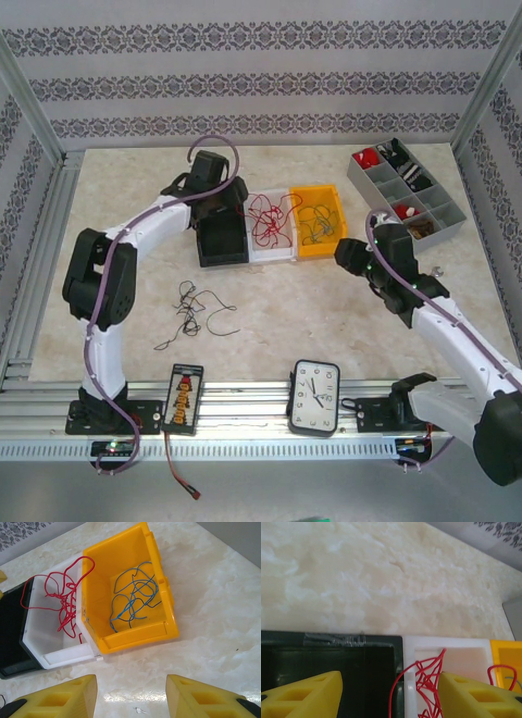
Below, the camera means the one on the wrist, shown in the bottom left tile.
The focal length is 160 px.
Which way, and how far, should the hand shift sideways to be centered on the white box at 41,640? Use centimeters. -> About 15.9 cm left.
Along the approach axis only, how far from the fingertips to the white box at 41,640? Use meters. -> I'd say 0.171 m.
